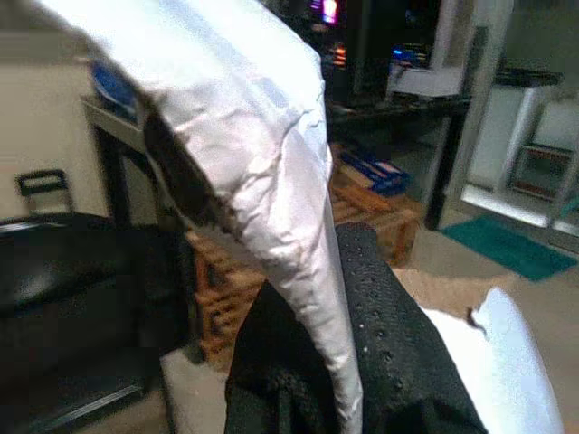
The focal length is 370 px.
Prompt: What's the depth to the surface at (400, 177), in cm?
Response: 125.7 centimetres

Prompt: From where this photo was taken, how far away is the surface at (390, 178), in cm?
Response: 123.3 centimetres

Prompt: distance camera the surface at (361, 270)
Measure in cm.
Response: 6.7 centimetres

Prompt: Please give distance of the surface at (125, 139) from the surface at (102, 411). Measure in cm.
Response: 60.5 centimetres

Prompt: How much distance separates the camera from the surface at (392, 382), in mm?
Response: 54 millimetres

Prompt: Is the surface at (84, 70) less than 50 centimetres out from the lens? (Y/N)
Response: N

